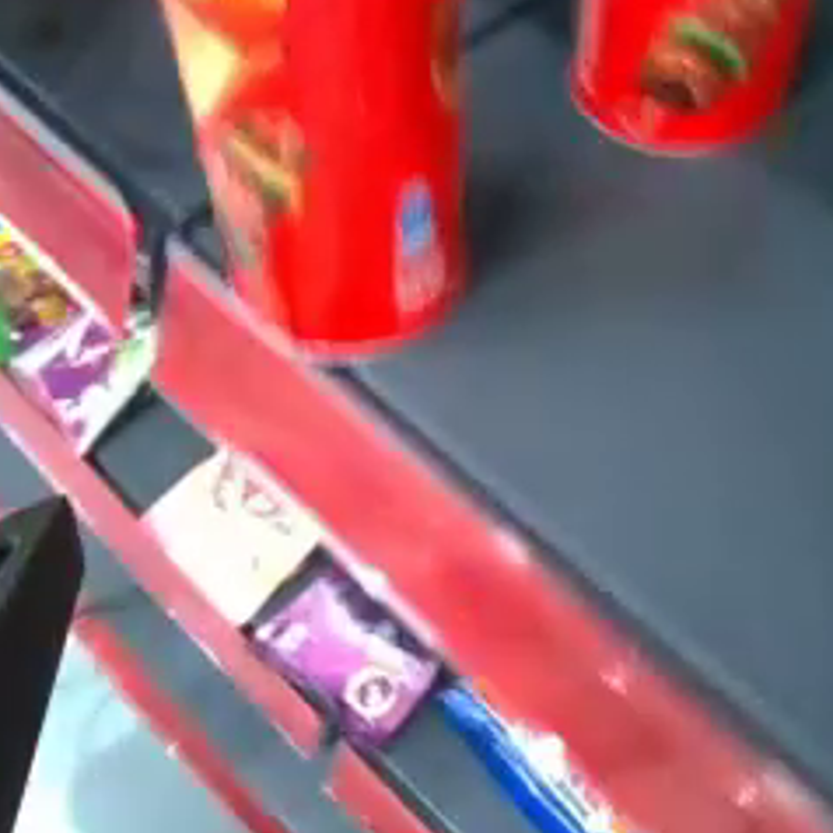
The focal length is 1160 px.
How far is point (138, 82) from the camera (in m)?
0.377
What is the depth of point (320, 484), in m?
0.320
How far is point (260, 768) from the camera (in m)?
1.095
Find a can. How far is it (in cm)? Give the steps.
Position in the image: (691, 12)
Endpoints: (579, 50), (799, 50)
Size in pixels = 799 - 579 = 220 px
Real size ~ 6.1 cm
Depth = focal length * real size / size in pixels = 1160 * 6.1 / 220 = 32.2 cm
